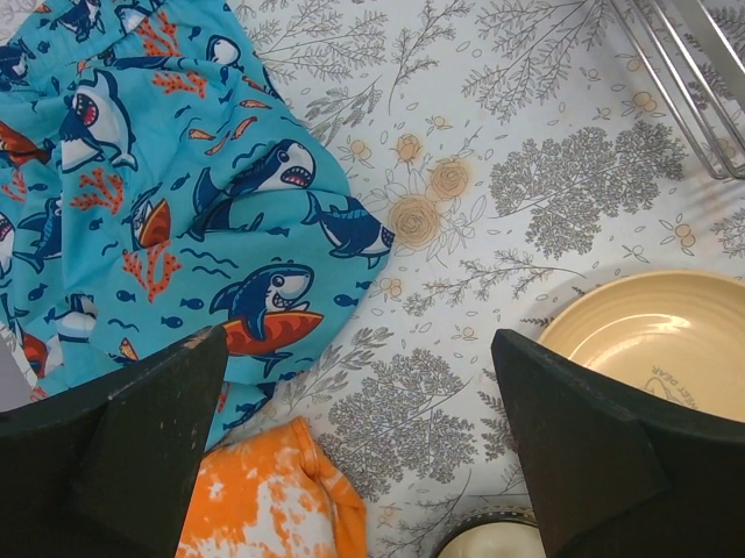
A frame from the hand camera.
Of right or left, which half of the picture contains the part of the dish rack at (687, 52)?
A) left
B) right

B) right

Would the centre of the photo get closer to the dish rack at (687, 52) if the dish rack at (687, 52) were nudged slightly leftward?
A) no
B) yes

B) yes

